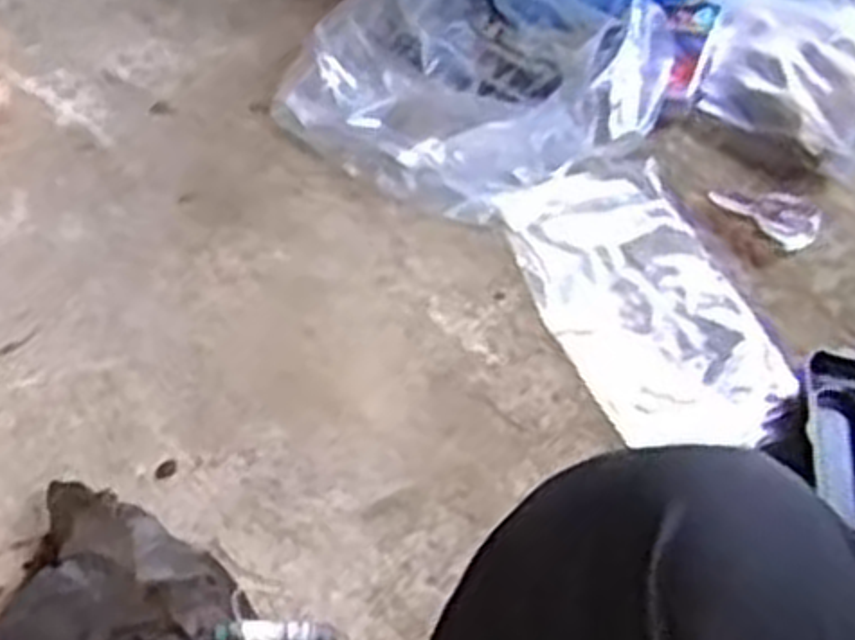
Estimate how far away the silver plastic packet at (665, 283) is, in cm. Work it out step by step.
Edge pixels: (559, 175), (742, 446)
True size ≈ 18.6 cm
Size in the image = √((742 - 559)² + (446 - 175)²) = 327 px
Focal length ≈ 1390 px
Depth = focal length × true size / size in the image = 1390 × 18.6 / 327 = 79.1 cm
